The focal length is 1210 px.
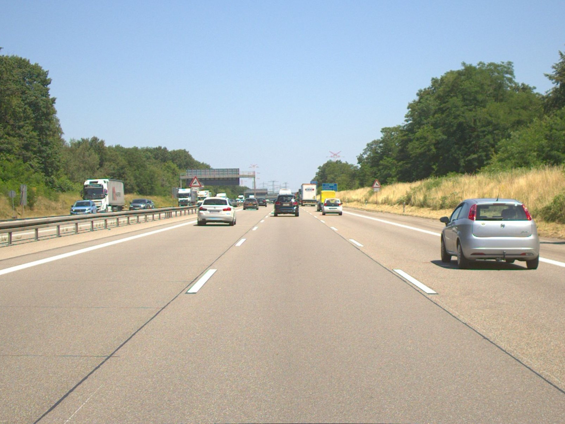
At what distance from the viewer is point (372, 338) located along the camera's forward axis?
42.2 feet

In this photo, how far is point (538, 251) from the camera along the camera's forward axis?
23.4m

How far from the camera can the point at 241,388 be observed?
31.3 feet

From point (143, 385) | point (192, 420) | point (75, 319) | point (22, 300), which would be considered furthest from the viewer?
point (22, 300)

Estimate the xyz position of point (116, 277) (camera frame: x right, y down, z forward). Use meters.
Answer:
(-2.98, 1.17, 21.83)

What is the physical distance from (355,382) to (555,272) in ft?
48.6

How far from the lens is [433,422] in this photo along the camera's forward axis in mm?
8176

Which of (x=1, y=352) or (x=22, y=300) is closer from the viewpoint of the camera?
(x=1, y=352)

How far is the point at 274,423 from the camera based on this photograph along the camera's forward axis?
8116mm

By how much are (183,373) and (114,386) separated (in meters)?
0.82

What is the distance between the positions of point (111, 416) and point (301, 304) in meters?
8.55

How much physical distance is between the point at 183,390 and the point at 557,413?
2.89m

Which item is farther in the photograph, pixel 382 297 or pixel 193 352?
pixel 382 297

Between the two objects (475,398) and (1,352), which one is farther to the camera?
(1,352)

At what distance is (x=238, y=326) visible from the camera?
14.1 m

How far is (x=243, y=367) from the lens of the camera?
10.8 metres

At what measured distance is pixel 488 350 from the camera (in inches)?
468

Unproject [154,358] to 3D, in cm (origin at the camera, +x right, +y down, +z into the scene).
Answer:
(-119, 135, 1130)

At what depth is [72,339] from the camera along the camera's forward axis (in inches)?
499

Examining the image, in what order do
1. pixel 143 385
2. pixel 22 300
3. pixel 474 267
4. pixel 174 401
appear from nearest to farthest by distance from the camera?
pixel 174 401
pixel 143 385
pixel 22 300
pixel 474 267

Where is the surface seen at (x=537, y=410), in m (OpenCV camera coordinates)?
(1.83, 1.42, 8.67)

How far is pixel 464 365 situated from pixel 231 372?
6.98 ft

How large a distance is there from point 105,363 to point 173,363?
61cm
